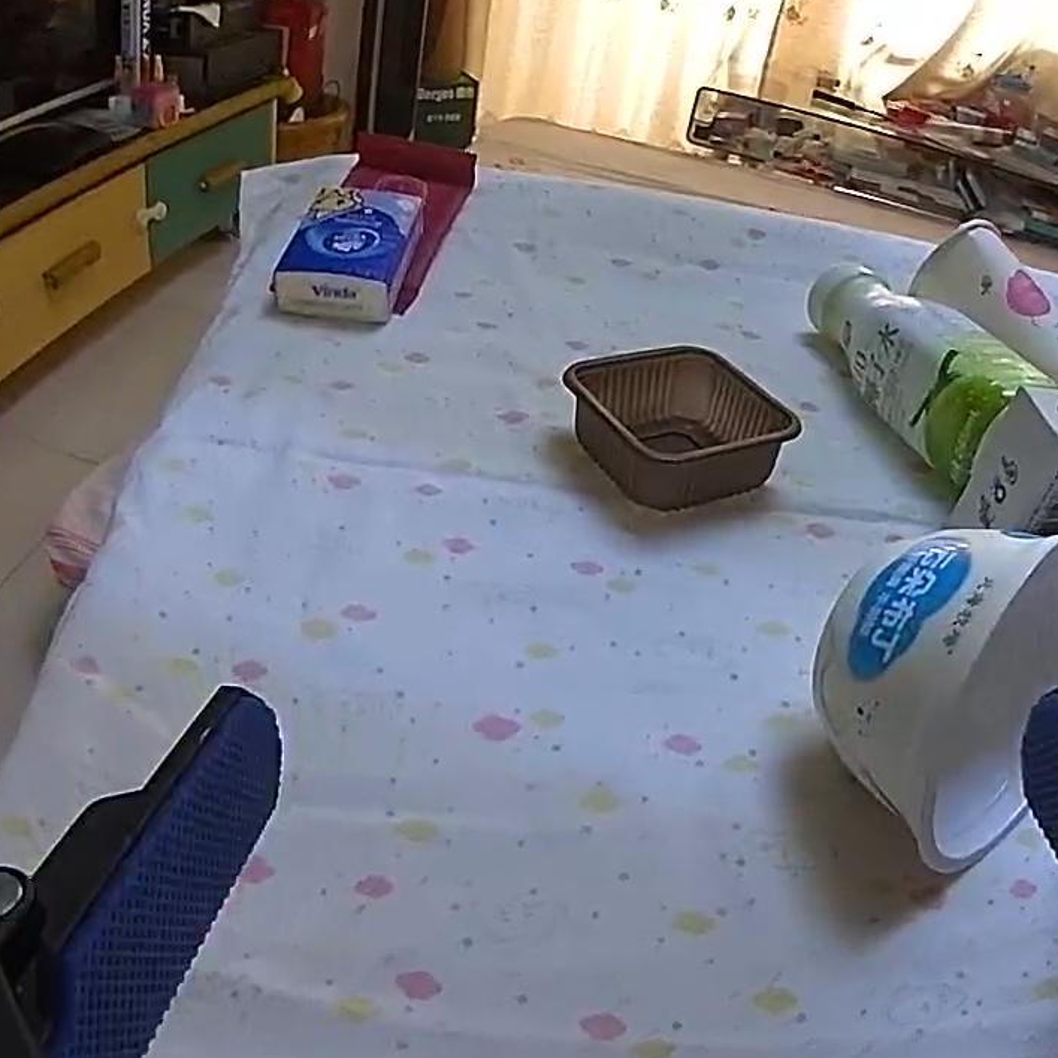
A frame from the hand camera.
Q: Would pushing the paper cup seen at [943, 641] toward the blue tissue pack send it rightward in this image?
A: no
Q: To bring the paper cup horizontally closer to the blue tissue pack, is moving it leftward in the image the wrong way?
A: no
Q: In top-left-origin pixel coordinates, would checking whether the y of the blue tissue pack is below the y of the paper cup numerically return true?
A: yes
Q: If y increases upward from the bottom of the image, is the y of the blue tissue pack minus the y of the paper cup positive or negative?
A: positive
